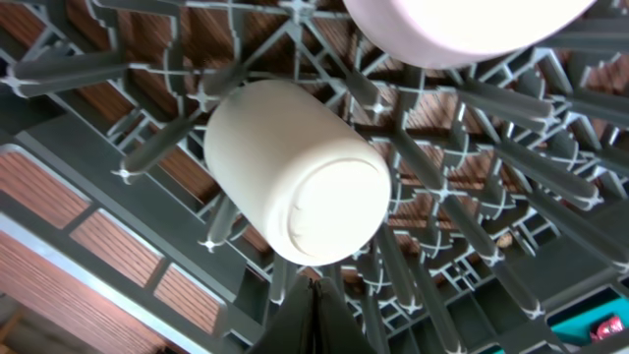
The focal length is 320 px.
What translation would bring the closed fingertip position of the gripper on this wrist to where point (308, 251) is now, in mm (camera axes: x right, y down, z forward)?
(-2, -4, 35)

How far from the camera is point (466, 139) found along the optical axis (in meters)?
0.201

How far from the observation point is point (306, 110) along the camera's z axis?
142 millimetres

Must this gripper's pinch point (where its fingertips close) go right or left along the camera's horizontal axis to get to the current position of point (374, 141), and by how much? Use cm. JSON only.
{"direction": "right", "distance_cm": 4.1}

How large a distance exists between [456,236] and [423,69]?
0.455 ft

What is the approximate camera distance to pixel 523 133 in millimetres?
217

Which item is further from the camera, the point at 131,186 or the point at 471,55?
the point at 131,186

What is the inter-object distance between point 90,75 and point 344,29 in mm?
142

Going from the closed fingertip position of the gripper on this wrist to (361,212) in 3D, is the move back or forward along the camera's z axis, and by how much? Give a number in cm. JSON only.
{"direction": "forward", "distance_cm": 3.6}

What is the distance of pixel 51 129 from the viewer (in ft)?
0.600

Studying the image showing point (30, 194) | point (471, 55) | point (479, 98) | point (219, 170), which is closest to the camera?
point (471, 55)

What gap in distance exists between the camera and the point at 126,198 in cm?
19.7

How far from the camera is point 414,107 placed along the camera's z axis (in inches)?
7.63

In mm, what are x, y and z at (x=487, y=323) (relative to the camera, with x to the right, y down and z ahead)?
(136, 114, 249)

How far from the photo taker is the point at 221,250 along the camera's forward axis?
0.239m

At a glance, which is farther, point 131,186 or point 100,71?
point 131,186

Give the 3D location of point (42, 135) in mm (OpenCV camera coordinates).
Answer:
(-152, -24, 176)

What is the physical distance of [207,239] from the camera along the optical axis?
0.157 metres

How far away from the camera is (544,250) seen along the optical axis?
25.1 cm

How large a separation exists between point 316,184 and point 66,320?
33.5 cm

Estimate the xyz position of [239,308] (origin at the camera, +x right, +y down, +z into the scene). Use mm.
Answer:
(-53, 91, 222)

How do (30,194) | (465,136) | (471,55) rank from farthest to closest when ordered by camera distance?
(30,194), (465,136), (471,55)

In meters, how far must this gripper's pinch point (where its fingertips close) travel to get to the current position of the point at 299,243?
0.034

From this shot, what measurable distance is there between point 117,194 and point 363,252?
0.182 m

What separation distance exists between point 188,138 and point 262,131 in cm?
10.0

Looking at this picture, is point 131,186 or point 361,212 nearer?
point 361,212

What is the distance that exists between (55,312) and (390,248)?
1.054ft
